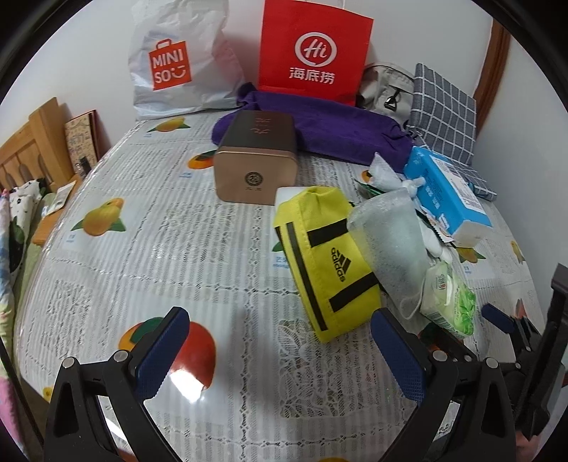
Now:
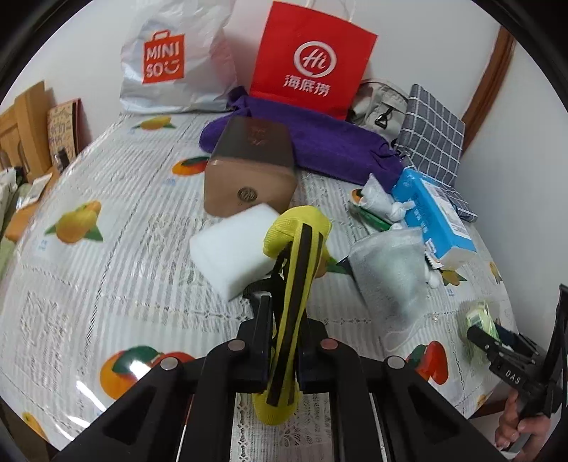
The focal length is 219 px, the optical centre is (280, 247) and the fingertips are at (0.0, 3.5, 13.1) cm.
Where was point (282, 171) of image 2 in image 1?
[283, 155]
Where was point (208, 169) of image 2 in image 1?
[215, 160]
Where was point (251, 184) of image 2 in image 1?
[256, 169]
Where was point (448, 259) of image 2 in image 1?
[463, 235]
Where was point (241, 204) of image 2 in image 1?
[249, 188]
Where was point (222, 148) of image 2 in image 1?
[227, 139]
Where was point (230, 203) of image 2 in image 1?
[239, 188]
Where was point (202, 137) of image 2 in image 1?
[213, 133]
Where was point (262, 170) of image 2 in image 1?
[265, 156]
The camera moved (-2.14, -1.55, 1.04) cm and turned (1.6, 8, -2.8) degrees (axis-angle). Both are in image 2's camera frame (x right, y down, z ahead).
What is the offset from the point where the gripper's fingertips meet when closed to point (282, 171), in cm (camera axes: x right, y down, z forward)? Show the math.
Match in image 1: (283, 155)
Lens distortion: small
With the camera's turn undone = (283, 155) rotated by (-1.6, -8, 2.8) degrees = (257, 161)
Disparity in x = 257 - 282 = -25 px
Pixels from centre = 257 - 280 = -23 px
Depth = (focal length * move right - pixels from centre * move ahead) / disparity = (219 * (-2.14) - (-23) * 1.04) / (-25) = (-468.66 - (-23.92)) / (-25) = -444.74 / (-25) = 17.8 cm
Right of the camera ~ 0.1 cm
Down from the camera ~ -6.4 cm
From the fingertips = (right, down, depth) - fingertips = (0.1, -6.4, 17.8) - (0.0, 3.5, 13.1) = (0.1, -9.9, 4.7) cm
Would the fingertips close on that exact spot? no
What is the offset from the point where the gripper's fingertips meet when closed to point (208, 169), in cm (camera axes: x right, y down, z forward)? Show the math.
Match in image 1: (215, 160)
Lens distortion: small
With the camera's turn undone = (215, 160) rotated by (-1.6, -8, 2.8) degrees = (185, 159)
Disparity in x = 185 - 208 = -23 px
Pixels from centre = 185 - 280 = -95 px
Depth = (focal length * move right - pixels from centre * move ahead) / disparity = (219 * (-2.14) - (-95) * 1.04) / (-23) = (-468.66 - (-98.8)) / (-23) = -369.86 / (-23) = 16.1 cm
Right of the camera ~ -5.8 cm
Down from the camera ~ -6.2 cm
From the fingertips = (right, down, depth) - fingertips = (-5.8, -6.2, 16.1) - (0.0, 3.5, 13.1) = (-5.8, -9.7, 3.0) cm
Would the fingertips close on that exact spot? no
